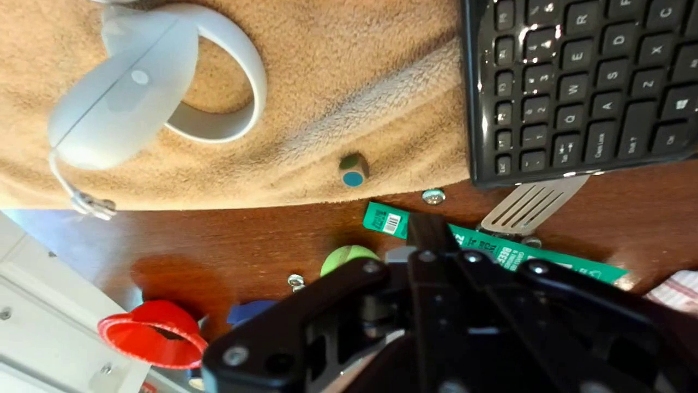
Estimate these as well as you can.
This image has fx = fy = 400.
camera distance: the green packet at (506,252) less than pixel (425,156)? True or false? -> False.
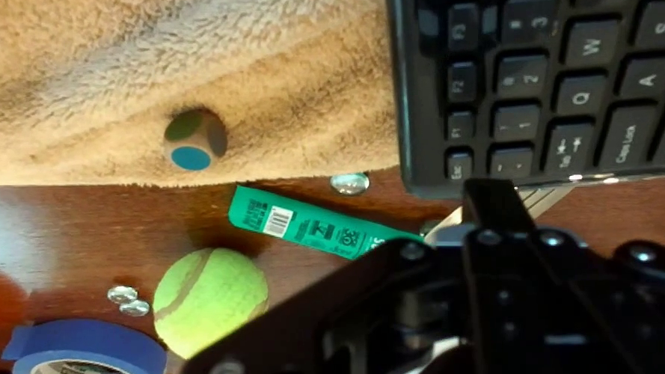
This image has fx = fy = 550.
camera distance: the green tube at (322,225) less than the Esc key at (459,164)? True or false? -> False.
